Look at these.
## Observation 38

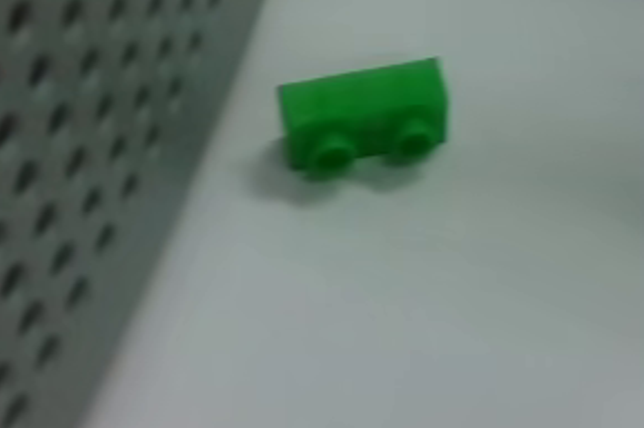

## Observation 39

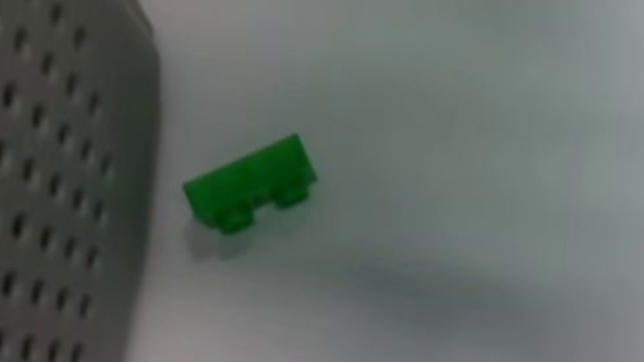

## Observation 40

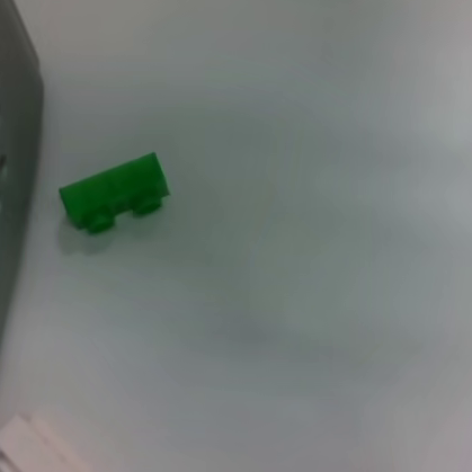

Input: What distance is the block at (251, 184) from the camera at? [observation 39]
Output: 0.200 m.
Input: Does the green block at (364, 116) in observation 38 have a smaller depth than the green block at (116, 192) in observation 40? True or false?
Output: False.
